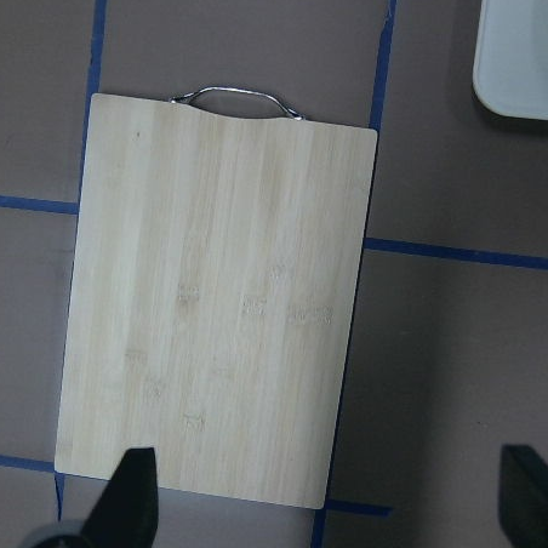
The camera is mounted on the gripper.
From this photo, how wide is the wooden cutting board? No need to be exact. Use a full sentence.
To fit around the wooden cutting board, the fingers should spread 241 mm.
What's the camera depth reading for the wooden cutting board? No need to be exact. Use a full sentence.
The distance from the camera to the wooden cutting board comes out to 478 mm.
